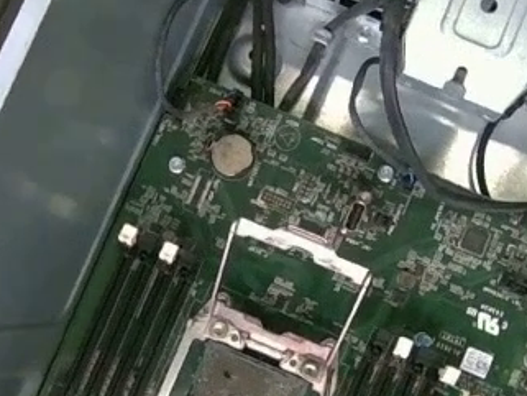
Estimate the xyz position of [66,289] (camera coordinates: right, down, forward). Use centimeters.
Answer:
(-9.0, 4.2, 29.9)

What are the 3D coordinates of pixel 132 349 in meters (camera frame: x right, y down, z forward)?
(-0.062, 0.072, 0.307)

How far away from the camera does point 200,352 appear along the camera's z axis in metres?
0.304

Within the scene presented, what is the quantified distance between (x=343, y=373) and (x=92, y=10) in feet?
0.619

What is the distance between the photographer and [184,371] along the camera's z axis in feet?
0.997

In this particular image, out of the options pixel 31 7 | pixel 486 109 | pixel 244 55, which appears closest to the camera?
pixel 31 7

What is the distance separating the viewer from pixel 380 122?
0.330 metres

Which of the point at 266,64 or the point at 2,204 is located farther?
the point at 266,64

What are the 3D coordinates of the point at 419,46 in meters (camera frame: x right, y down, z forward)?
(0.057, -0.054, 0.238)

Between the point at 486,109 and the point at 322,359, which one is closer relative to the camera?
the point at 486,109

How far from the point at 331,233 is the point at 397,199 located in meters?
0.036

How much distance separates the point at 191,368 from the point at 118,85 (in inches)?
5.19

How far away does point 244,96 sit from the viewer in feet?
1.056

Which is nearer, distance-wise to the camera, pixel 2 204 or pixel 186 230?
pixel 2 204

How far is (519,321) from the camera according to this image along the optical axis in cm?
29.9

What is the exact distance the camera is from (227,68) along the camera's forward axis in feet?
1.131

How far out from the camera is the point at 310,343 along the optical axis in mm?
290

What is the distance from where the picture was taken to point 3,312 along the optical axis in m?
0.247

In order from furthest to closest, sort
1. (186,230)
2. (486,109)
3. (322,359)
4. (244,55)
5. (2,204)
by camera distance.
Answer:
1. (244,55)
2. (186,230)
3. (322,359)
4. (486,109)
5. (2,204)

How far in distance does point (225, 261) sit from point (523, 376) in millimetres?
151

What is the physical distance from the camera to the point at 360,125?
0.323 m

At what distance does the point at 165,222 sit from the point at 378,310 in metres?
0.110

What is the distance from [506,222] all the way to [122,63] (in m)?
0.188
